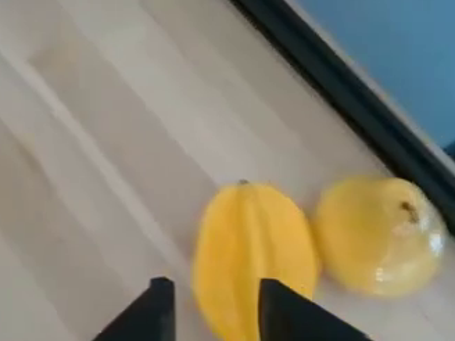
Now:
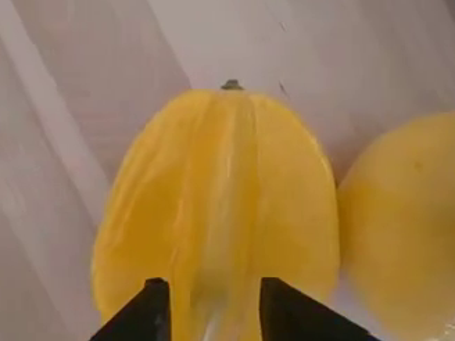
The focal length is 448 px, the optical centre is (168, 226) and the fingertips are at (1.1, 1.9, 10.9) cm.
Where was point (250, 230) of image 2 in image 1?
[269, 254]
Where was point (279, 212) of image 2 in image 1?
[281, 241]
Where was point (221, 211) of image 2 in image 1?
[252, 247]
